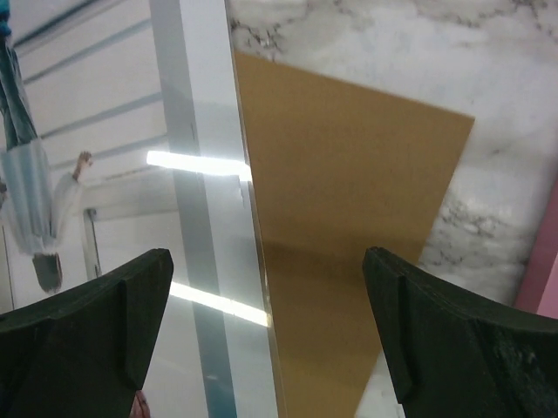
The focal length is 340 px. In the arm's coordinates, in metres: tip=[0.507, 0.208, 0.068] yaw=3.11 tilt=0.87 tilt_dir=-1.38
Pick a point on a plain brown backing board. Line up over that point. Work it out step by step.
Plain brown backing board: at (353, 163)
Going straight down, the gripper lands at: (290, 243)
Error right in the image ≈ 0.036 m
Error up in the image ≈ 0.044 m
Image right, in the arm's axes = (cos(yaw), sin(yaw)) = (cos(3.11), sin(3.11)) = (-1.000, 0.032)
Image up, in the arm's axes = (-sin(yaw), cos(yaw)) = (-0.032, -1.000)
Move = error right · image right + error up · image up = 0.036 · (-1.000, 0.032) + 0.044 · (-0.032, -1.000) = (-0.037, -0.043) m
New position = tip + move = (0.507, 0.208) + (-0.037, -0.043) = (0.470, 0.165) m
Length of the move = √((-0.037)² + (-0.043)²) = 0.057 m
Lined up before the move (within 0.02 m)? 0.057 ≥ 0.02, so no
